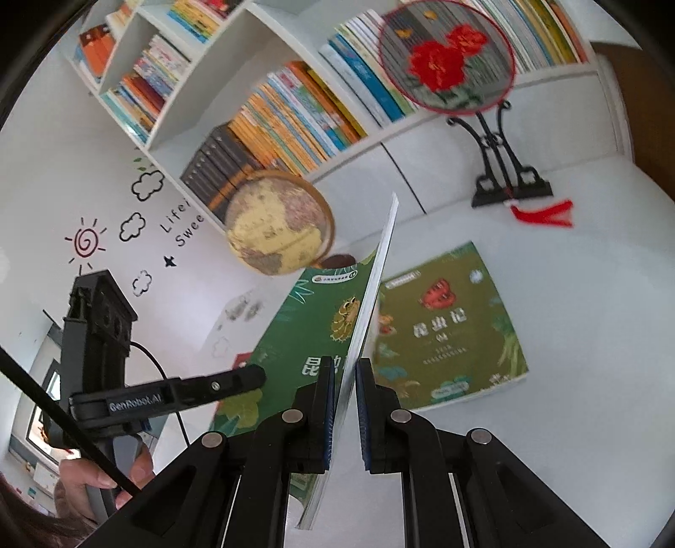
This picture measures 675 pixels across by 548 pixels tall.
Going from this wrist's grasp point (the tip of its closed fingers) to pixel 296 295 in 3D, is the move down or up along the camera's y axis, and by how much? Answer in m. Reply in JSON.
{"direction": "up", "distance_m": 0.040}

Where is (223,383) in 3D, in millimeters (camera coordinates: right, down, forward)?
(-80, 58, 158)

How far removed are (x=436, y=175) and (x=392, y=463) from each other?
0.487 metres

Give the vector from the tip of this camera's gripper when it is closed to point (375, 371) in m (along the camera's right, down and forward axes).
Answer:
(0.041, 0.053, 0.181)

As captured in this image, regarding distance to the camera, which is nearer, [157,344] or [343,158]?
[343,158]

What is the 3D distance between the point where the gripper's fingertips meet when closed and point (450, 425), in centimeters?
16.1

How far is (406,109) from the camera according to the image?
37.8 centimetres

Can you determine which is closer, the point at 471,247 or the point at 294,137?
the point at 471,247

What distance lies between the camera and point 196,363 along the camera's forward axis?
0.752m

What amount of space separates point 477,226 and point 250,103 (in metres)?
0.516

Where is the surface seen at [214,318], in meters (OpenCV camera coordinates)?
(-0.917, 0.145, 1.725)

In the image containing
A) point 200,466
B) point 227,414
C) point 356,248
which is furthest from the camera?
point 356,248

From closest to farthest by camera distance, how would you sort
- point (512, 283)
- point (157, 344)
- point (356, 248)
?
point (512, 283) < point (356, 248) < point (157, 344)

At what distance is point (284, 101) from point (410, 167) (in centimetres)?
29.2

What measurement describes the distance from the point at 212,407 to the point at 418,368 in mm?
478

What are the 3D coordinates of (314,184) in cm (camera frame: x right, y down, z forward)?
(-5.6, -24.2, 50.8)

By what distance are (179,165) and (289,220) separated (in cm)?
50.0

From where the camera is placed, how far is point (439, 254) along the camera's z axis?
0.387 metres

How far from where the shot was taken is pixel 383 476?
217mm

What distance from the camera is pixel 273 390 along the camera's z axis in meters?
0.177

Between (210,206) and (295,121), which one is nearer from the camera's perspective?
(295,121)

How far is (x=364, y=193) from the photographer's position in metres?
0.499

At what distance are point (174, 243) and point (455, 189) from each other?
181.5 cm

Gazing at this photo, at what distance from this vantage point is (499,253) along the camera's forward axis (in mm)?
309

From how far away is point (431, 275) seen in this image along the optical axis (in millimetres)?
355

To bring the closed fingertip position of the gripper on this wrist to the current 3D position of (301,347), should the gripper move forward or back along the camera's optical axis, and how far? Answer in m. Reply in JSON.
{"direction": "forward", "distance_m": 0.075}

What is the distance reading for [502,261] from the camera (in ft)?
0.981
